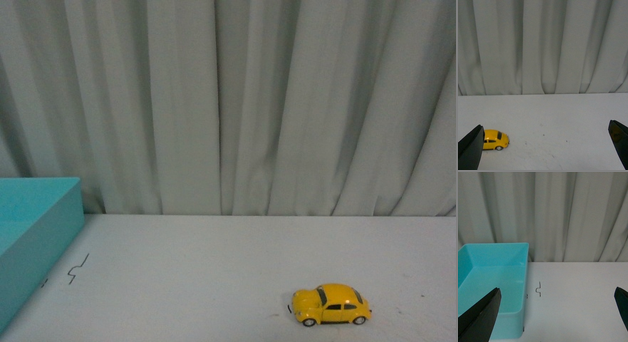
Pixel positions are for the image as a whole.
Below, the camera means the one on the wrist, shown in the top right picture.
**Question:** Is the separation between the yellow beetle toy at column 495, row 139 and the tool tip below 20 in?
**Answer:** Yep.

